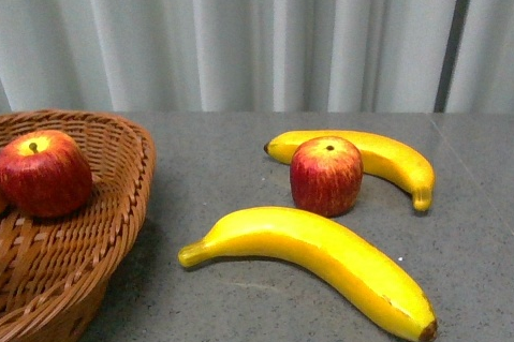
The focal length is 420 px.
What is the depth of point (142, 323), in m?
0.29
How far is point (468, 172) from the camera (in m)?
0.48
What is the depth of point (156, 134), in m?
0.56
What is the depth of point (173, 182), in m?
0.46
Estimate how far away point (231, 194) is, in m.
0.43
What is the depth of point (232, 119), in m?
0.61
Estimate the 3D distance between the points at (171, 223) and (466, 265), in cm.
26.3
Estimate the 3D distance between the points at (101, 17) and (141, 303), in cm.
43.1
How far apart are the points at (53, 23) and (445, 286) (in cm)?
64.8
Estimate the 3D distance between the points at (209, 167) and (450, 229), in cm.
26.8
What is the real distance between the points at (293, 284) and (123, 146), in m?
0.22
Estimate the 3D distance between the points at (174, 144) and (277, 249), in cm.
28.1
